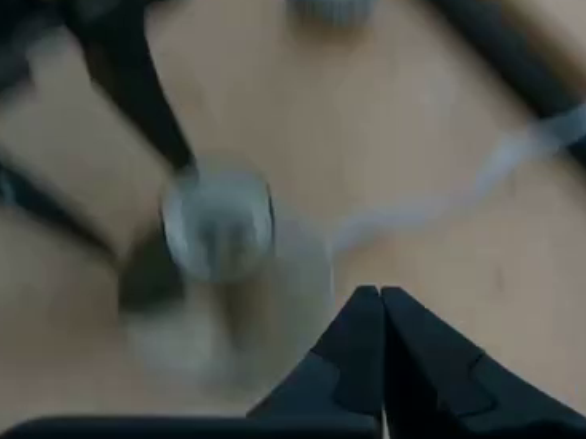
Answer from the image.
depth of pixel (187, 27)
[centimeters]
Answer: 35.2 centimeters
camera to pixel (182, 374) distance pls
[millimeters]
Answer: 243 millimeters
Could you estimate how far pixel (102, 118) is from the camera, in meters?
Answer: 0.313 meters
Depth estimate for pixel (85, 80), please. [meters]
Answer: 0.326 meters
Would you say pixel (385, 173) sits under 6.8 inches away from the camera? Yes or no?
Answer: no
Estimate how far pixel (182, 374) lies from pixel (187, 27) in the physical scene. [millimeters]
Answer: 229 millimeters
